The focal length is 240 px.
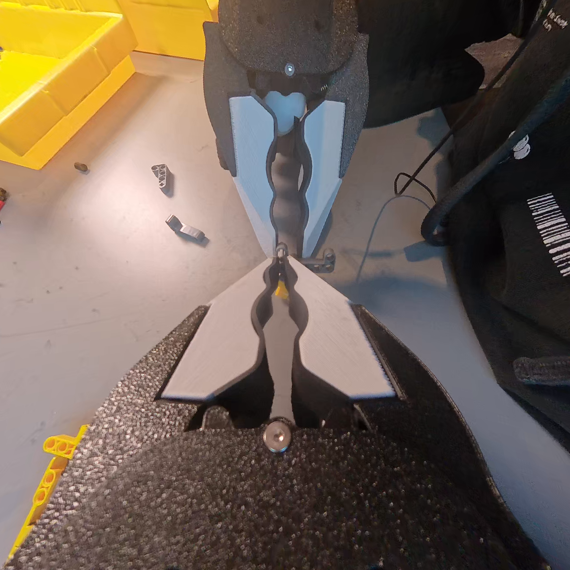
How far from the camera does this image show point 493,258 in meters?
0.159

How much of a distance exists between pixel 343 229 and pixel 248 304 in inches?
5.30

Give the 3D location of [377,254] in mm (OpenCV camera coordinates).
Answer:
(74, -25, 191)

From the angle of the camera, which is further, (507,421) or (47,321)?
(47,321)

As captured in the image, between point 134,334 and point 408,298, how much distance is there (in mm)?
204

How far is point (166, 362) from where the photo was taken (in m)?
0.073

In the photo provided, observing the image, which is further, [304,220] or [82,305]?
[82,305]

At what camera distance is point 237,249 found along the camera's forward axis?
20.1cm

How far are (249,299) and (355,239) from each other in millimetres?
130

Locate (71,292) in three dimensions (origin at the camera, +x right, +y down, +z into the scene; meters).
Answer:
(-0.174, 0.006, 0.194)

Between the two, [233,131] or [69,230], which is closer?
[233,131]

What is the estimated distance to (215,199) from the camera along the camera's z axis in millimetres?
223

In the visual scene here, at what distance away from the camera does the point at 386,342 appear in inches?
3.17

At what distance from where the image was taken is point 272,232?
0.509 feet

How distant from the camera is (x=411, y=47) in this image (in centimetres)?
23.5

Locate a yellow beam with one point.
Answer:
(52, 472)

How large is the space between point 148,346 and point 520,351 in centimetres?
23.7

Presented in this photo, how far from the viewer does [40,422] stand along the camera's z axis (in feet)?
0.517
